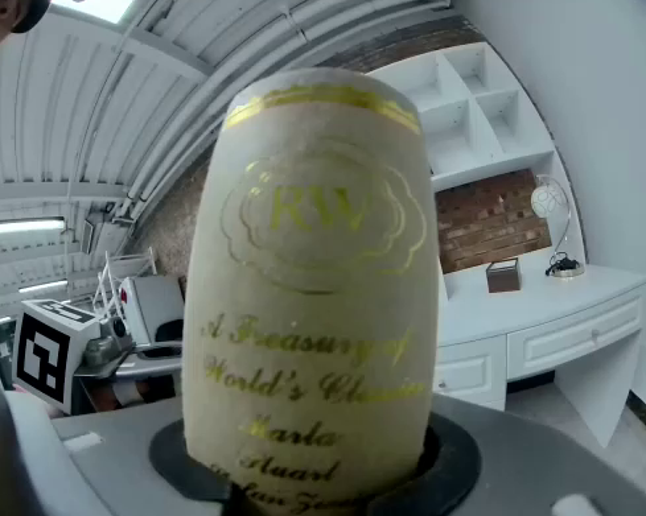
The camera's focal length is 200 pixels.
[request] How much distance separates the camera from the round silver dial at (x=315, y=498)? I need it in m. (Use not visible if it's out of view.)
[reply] not visible
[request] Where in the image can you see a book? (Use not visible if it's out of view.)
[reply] (x=312, y=296)
